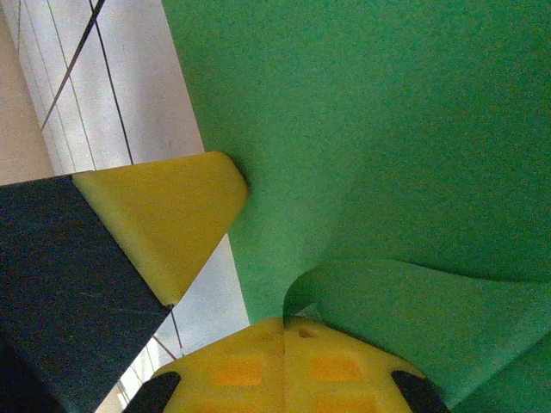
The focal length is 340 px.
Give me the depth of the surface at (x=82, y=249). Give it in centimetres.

around 6.7 cm

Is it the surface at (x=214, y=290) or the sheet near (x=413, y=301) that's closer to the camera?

the sheet near (x=413, y=301)

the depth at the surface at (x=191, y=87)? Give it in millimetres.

around 107 mm

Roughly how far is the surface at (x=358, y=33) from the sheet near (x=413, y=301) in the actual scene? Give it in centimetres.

around 4.9 cm

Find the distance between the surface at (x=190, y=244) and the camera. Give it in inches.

around 3.1 in

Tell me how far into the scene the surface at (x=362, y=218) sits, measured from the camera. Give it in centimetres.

around 6.8 cm

